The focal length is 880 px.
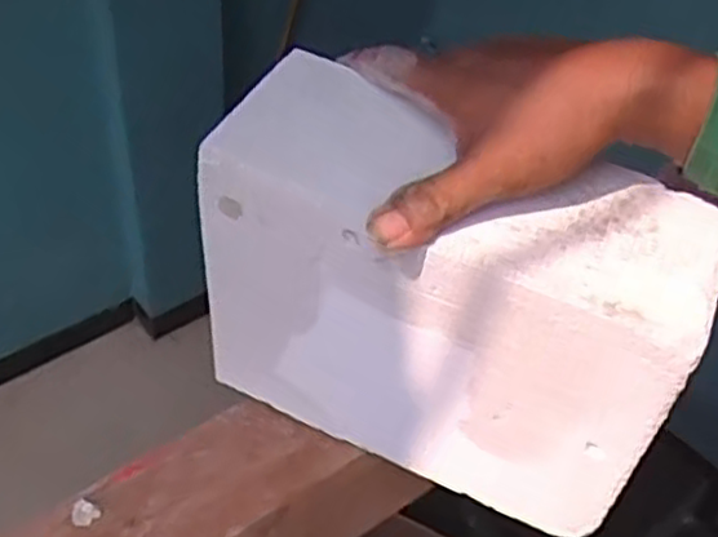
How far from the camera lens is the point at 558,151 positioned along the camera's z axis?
1.305ft

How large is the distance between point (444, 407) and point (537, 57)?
0.196 metres

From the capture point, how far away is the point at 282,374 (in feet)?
1.771

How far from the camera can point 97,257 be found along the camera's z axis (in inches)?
101.68

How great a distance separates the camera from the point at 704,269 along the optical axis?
40.7 cm

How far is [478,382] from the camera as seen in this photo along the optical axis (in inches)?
18.08

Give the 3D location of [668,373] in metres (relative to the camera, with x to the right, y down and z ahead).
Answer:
(0.138, 0.047, 0.392)

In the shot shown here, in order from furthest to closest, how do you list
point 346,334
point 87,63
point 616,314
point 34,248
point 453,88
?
point 34,248, point 87,63, point 346,334, point 453,88, point 616,314

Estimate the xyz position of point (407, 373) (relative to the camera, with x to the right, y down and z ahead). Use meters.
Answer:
(0.027, 0.057, 0.484)

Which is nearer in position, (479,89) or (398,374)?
(479,89)

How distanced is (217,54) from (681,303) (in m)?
2.118

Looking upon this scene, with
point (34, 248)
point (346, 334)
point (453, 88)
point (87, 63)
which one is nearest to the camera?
point (453, 88)

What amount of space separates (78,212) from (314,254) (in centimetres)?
215.8

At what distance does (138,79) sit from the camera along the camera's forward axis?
2293 mm

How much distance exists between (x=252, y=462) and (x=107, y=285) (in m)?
2.202

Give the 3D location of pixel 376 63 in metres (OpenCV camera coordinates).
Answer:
(0.009, -0.109, 0.465)

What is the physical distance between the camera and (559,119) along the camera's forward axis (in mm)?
393

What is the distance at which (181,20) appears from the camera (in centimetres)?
219.7

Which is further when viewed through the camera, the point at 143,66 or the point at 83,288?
the point at 83,288

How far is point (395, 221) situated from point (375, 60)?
11.6cm

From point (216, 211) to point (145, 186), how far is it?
2.153m

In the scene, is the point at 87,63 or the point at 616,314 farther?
the point at 87,63

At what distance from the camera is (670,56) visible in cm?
38.9
